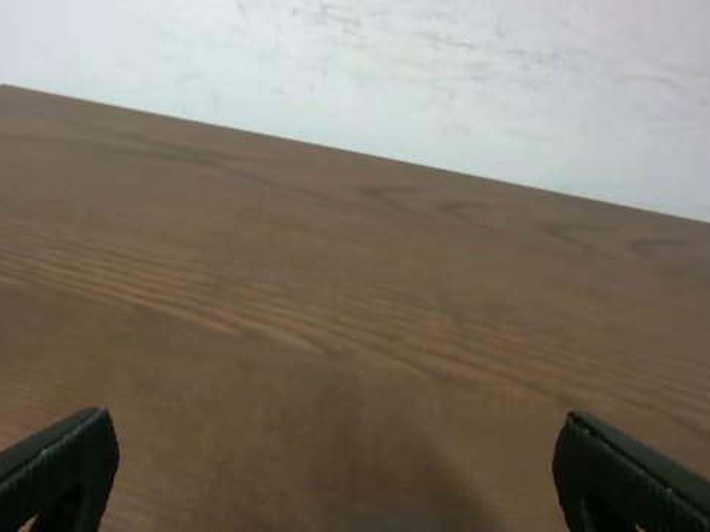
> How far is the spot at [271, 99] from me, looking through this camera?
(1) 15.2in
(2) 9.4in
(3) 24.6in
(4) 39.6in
3
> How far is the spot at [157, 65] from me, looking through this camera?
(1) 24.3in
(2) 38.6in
1
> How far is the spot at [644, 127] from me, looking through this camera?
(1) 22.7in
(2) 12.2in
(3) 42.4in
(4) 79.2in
1
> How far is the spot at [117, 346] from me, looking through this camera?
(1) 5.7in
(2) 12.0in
2
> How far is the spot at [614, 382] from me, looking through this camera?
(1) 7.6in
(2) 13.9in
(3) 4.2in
2
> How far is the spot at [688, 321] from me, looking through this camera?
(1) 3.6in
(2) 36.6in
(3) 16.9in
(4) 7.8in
3
